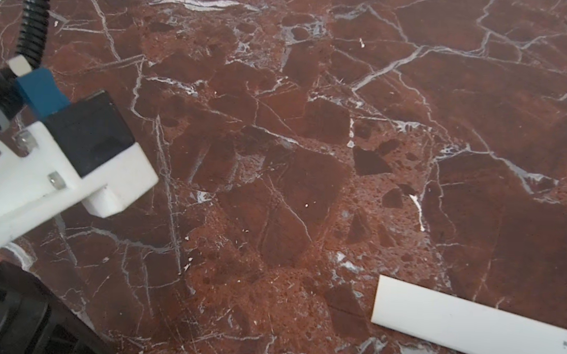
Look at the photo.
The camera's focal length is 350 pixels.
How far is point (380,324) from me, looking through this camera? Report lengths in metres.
0.204 m.

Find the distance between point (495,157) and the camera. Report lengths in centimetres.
26.9 cm.

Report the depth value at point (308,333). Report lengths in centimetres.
20.4 cm.

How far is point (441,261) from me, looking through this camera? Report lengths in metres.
0.226 m.

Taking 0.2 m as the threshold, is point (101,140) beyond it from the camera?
Nope.

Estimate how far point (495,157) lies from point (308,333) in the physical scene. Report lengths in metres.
0.185 m.

